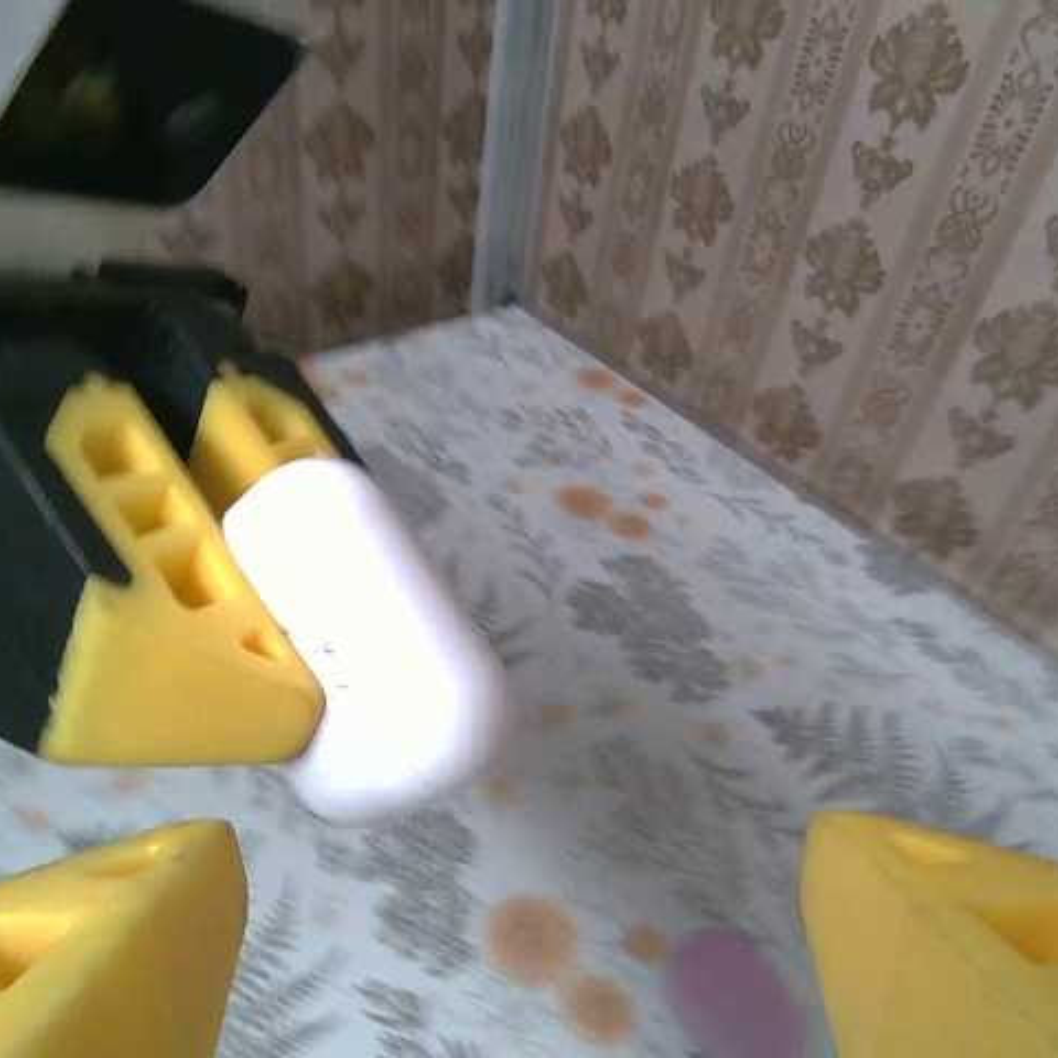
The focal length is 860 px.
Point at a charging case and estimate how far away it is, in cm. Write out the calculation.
Position in the image: (362, 651)
Edges: (327, 462), (417, 808)
Size in the image = √((417 - 327)² + (808 - 462)²) = 358 px
Actual size ≈ 5.7 cm
Depth = focal length · actual size / size in the image = 860 · 5.7 / 358 = 13.7 cm
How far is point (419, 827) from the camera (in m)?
0.428
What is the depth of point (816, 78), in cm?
59.8
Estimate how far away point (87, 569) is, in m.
0.116
